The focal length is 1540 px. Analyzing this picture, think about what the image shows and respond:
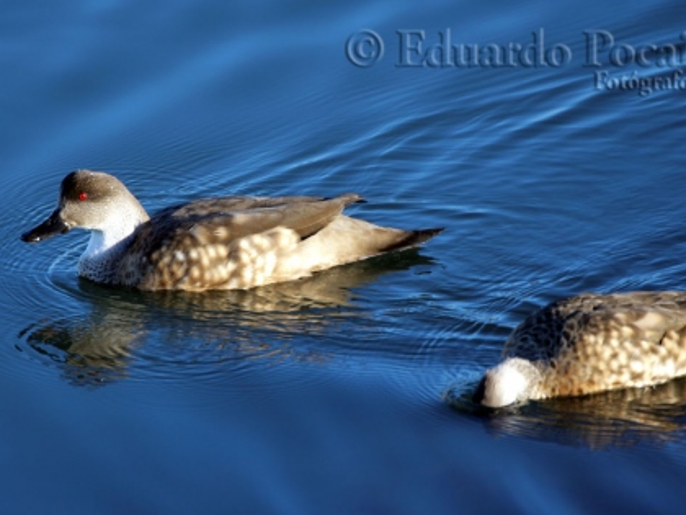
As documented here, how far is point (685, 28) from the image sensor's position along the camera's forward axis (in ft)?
50.1

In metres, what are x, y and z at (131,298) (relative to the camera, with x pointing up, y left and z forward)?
(-0.33, 1.73, 12.61)

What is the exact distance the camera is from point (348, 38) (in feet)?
50.5

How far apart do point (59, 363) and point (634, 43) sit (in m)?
6.88

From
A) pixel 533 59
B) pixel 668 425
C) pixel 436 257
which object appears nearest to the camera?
pixel 668 425

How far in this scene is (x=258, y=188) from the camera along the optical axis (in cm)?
1385

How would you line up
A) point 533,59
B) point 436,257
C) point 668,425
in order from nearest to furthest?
point 668,425
point 436,257
point 533,59

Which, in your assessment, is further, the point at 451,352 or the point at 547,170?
the point at 547,170

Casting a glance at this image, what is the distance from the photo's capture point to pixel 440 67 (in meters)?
15.1

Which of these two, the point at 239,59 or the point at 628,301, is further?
the point at 239,59

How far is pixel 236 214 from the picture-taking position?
12.7m

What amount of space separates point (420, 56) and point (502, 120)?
4.55ft

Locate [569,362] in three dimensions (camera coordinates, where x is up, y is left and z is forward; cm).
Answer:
(-70, -152, 1035)

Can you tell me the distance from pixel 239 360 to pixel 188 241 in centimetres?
187

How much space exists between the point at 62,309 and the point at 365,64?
14.4 ft

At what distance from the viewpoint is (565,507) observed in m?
8.77

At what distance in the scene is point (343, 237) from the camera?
12790 mm

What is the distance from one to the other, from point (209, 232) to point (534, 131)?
331 centimetres

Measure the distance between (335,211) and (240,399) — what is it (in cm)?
287

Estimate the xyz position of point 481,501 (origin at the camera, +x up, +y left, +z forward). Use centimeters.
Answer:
(-140, -79, 888)

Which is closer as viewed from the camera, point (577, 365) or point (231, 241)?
point (577, 365)

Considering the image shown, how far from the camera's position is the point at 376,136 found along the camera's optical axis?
1424 cm

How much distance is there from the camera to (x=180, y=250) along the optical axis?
12.6 m
